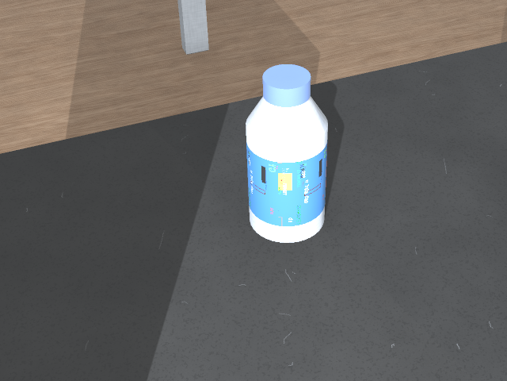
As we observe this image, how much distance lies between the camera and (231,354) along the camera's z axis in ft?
1.534

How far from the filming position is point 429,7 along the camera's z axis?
2.301 meters

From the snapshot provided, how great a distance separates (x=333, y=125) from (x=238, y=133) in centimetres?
7.9

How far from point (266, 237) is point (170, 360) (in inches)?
4.70

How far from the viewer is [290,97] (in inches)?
18.93

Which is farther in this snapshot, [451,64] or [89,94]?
[89,94]

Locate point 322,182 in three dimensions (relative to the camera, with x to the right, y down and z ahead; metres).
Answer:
(0.046, -0.005, 0.526)

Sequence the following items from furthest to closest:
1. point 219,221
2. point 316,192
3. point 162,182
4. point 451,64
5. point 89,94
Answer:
point 89,94 → point 451,64 → point 162,182 → point 219,221 → point 316,192

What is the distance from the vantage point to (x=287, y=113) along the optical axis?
487 mm

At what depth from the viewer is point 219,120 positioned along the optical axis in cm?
66.0

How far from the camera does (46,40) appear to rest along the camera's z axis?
7.259 feet

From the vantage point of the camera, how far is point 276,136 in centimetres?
49.0

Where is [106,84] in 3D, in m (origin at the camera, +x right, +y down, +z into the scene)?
(-0.378, -0.272, 2.017)

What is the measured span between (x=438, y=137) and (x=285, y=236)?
17.5 centimetres

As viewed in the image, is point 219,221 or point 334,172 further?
point 334,172

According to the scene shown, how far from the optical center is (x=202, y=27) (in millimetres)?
2088

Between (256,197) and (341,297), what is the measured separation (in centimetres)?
8.8

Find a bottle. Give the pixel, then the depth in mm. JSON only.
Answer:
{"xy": [287, 157], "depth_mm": 495}
